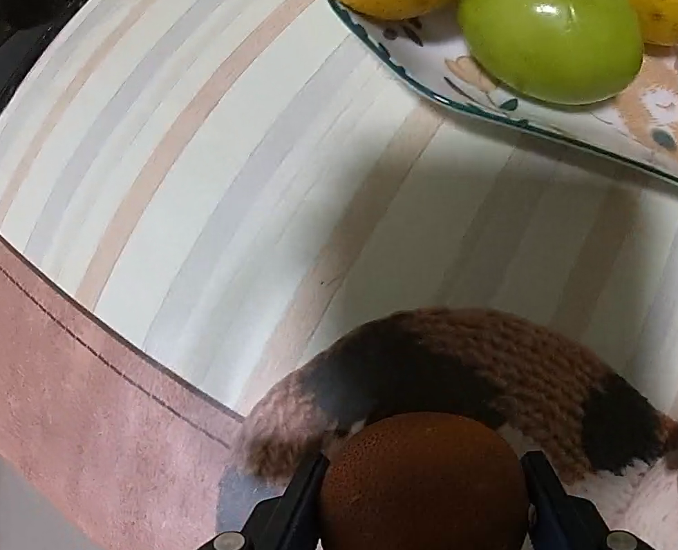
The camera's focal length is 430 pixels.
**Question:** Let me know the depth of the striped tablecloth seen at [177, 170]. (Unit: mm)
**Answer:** 152 millimetres

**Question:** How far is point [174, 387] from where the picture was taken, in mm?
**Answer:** 137 millimetres

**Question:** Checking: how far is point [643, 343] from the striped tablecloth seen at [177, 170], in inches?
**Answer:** 7.3 inches

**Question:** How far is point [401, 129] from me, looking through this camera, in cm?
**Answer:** 14.6 centimetres

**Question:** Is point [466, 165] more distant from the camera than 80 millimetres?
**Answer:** yes

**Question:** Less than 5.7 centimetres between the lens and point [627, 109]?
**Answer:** no

